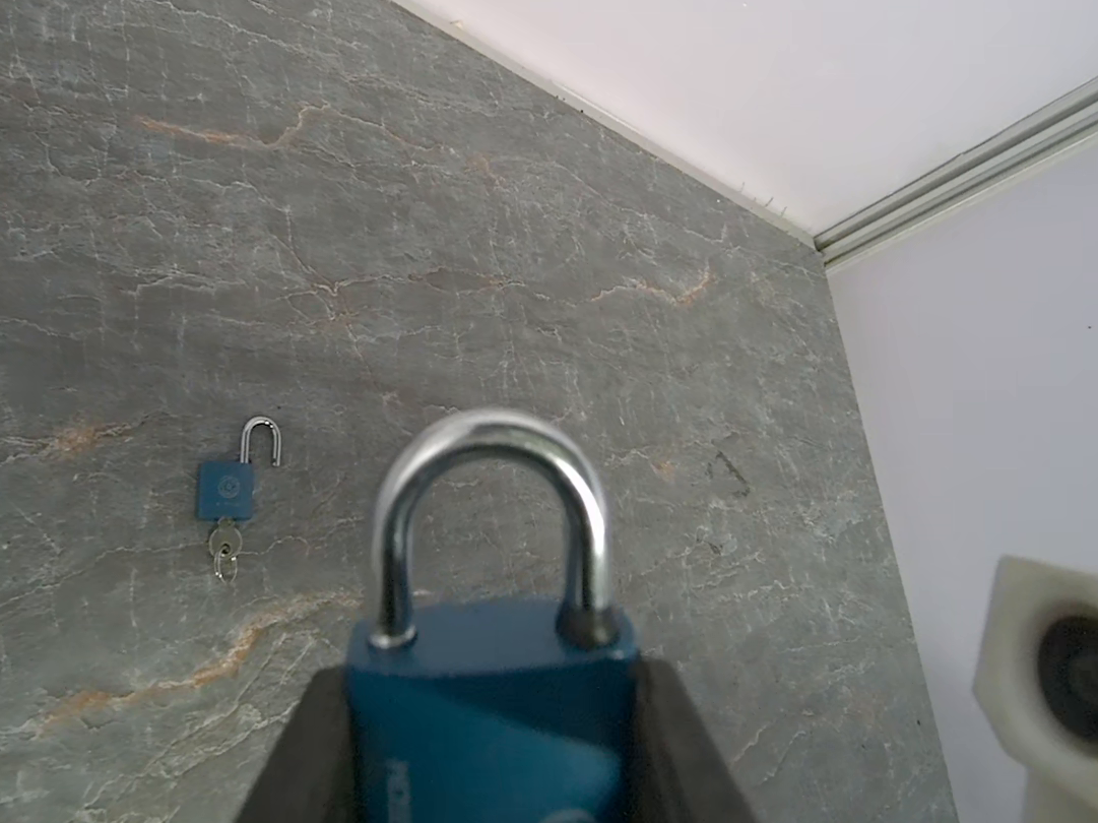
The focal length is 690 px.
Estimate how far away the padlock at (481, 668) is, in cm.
8.5
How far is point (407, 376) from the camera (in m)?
0.413
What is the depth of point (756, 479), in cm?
56.8
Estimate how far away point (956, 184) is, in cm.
72.2
